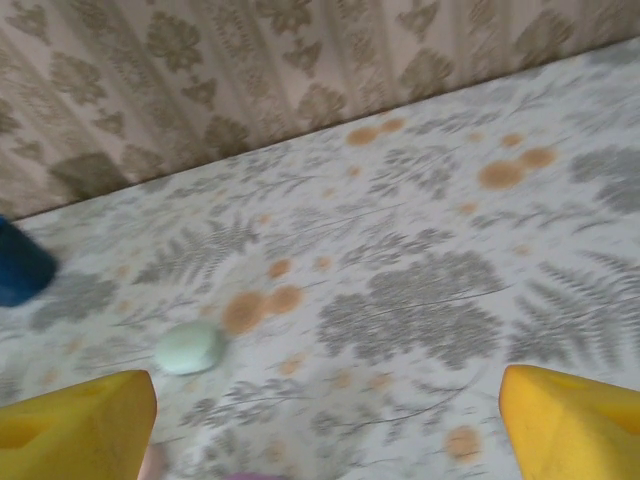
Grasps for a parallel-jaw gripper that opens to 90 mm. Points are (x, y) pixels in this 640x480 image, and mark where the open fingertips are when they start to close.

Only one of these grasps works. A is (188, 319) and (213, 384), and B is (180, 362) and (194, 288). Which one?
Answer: A

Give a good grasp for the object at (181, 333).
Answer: [[152, 371], [235, 329]]

